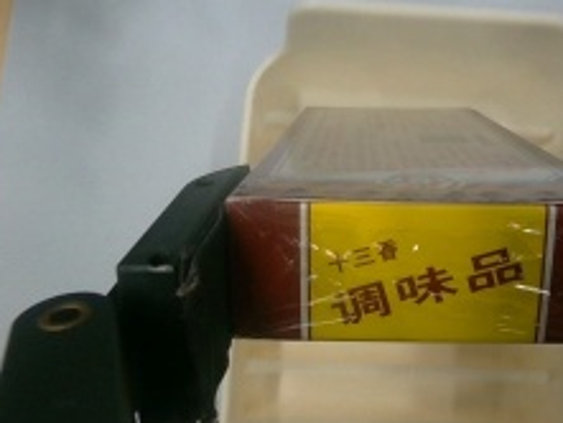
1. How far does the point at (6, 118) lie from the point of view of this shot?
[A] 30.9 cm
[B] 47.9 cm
A
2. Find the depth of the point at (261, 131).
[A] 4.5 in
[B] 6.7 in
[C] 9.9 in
C
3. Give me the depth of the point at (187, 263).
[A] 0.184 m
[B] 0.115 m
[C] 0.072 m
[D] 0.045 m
C
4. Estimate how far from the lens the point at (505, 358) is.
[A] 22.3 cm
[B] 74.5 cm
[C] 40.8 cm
A
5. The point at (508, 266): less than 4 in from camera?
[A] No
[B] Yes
B
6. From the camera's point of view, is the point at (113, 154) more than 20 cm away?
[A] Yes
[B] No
A
